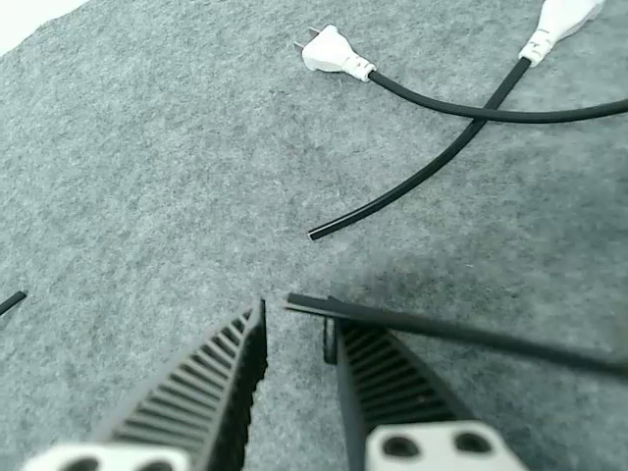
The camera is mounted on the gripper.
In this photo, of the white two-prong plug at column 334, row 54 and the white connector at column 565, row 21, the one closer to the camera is the white connector.
